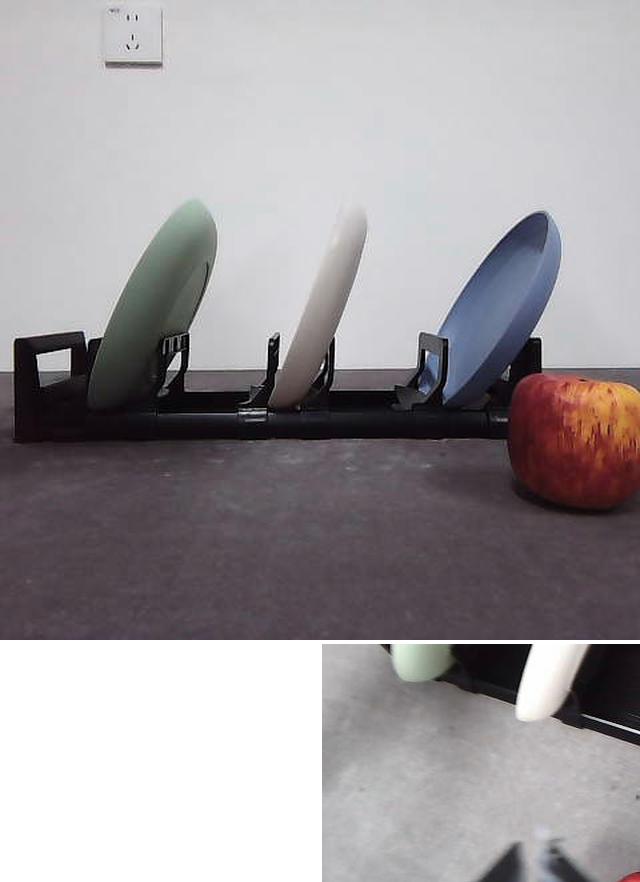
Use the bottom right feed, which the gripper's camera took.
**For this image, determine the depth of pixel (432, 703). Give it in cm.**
approx. 53.6 cm

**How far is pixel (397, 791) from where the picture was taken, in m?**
approx. 0.511 m

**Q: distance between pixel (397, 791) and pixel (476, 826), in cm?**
approx. 10.3 cm

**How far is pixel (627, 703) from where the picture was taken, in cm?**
approx. 43.7 cm

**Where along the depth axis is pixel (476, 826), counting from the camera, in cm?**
approx. 46.0 cm

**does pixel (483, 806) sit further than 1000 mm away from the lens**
no

